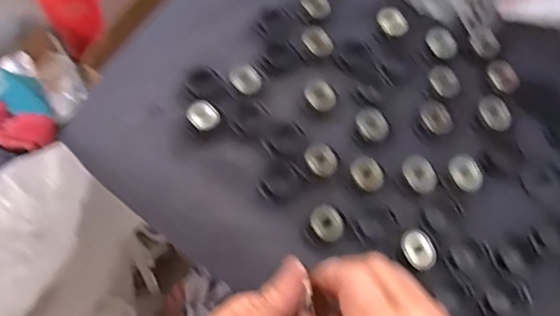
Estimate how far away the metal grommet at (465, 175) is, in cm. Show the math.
Edges: (455, 155), (476, 191)
Physical span ≈ 3.1 cm
Apparent span = sqrt((476 - 455)^2 + (191 - 155)^2) = 42 px
Focal length ≈ 540 px
Depth = focal length * physical span / apparent span = 540 * 3.1 / 42 = 39.9 cm
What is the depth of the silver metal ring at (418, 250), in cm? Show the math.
Edges: (408, 230), (429, 269)
Physical span ≈ 3.2 cm
Apparent span = sqrt((429 - 408)^2 + (269 - 230)^2) = 44 px
Depth = focal length * physical span / apparent span = 540 * 3.2 / 44 = 39.3 cm
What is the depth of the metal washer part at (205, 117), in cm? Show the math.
Edges: (191, 103), (214, 127)
Physical span ≈ 2.7 cm
Apparent span = sqrt((214 - 191)^2 + (127 - 103)^2) = 33 px
Depth = focal length * physical span / apparent span = 540 * 2.7 / 33 = 44.2 cm
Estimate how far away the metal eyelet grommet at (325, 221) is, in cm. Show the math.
Edges: (327, 204), (327, 242)
Physical span ≈ 2.8 cm
Apparent span = 242 - 204 = 38 px
Depth = focal length * physical span / apparent span = 540 * 2.8 / 38 = 39.8 cm
